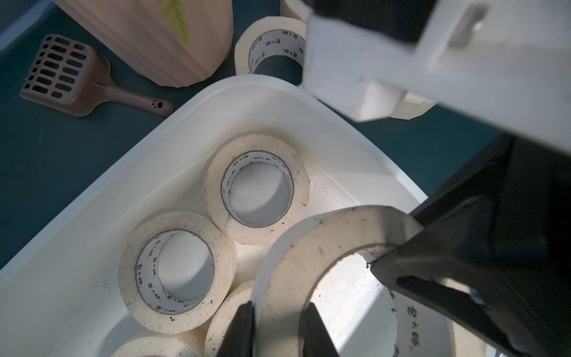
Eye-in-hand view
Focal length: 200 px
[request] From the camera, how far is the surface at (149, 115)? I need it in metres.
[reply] Approx. 0.264 m.
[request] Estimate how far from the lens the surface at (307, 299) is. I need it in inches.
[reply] Approx. 3.1 in.
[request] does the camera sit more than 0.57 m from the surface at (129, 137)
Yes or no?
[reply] No.
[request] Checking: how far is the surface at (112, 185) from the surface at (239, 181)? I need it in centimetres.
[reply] Approx. 12.4 cm.
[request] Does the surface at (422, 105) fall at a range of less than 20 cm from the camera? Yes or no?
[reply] No.
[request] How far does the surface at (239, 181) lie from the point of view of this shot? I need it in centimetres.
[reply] Approx. 25.4 cm.
